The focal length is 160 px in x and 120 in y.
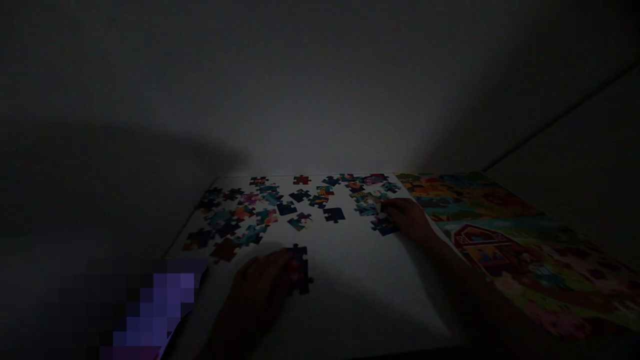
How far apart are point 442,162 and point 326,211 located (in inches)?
18.73

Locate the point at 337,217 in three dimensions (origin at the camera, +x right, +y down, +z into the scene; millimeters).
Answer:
(49, 119, 374)

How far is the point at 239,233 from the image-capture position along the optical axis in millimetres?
337

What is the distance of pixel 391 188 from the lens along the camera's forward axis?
467 mm

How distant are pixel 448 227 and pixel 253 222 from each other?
45.5 centimetres

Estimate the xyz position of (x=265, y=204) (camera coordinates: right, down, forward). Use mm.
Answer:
(-133, 82, 404)

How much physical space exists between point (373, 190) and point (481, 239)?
26.5 centimetres

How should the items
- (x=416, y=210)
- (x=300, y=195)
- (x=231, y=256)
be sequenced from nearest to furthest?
(x=231, y=256) → (x=416, y=210) → (x=300, y=195)

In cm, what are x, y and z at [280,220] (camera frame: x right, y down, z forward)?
(-8.5, 12.3, 36.4)

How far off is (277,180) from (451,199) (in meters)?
0.508

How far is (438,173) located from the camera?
53.9 centimetres

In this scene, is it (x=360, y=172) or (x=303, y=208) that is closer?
(x=303, y=208)

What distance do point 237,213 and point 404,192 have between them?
0.459 m

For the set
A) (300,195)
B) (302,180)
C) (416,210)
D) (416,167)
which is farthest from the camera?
(416,167)

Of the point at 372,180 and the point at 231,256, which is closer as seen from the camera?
the point at 231,256

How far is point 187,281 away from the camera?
0.277 meters

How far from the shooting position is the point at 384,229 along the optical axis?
35.5 centimetres

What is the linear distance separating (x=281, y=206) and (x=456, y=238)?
0.407 metres

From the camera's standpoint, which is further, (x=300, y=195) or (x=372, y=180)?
(x=372, y=180)

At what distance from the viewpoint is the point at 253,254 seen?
11.59 inches

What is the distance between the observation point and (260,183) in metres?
0.468

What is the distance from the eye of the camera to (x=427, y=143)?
53.9cm

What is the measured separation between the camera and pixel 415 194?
44.9cm
